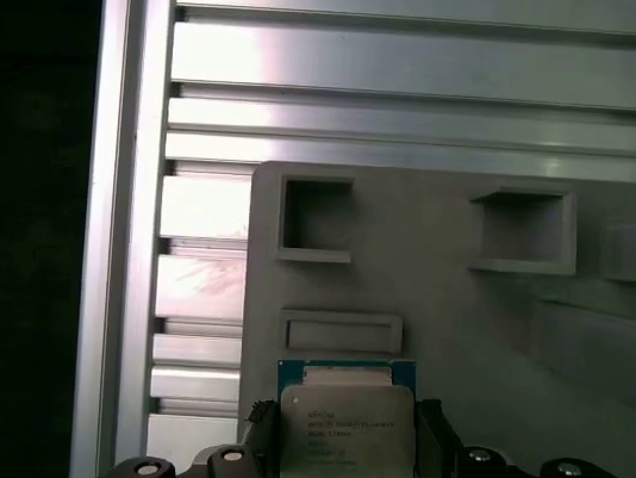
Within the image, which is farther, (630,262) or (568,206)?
(630,262)

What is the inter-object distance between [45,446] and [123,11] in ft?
3.62

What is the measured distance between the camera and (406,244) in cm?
23.2

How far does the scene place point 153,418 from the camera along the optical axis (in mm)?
235

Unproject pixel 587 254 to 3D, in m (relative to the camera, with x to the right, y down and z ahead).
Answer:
(0.134, 0.008, 0.233)

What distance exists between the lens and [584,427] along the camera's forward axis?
0.761ft

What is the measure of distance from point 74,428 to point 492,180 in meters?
0.24

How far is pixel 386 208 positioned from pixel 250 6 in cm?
12.4

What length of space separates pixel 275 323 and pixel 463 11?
18.5cm

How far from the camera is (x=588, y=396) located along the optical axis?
0.23 meters

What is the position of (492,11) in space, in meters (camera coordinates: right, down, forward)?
(0.090, -0.117, 0.239)

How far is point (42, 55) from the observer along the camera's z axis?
1029 mm

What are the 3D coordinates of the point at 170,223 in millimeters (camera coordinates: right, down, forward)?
(-74, -8, 237)

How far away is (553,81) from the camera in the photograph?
24.0 centimetres

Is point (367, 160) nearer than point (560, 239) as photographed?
No

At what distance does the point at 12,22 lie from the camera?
40.41 inches

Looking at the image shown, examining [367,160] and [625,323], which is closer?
[625,323]

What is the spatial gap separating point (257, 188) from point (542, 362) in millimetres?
160

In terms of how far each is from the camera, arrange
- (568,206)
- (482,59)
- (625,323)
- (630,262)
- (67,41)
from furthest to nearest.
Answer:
1. (67,41)
2. (482,59)
3. (630,262)
4. (568,206)
5. (625,323)

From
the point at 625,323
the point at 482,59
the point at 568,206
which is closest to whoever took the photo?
the point at 625,323

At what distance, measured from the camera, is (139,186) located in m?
0.24

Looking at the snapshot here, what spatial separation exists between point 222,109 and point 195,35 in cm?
4.0

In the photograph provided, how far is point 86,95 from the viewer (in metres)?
1.03
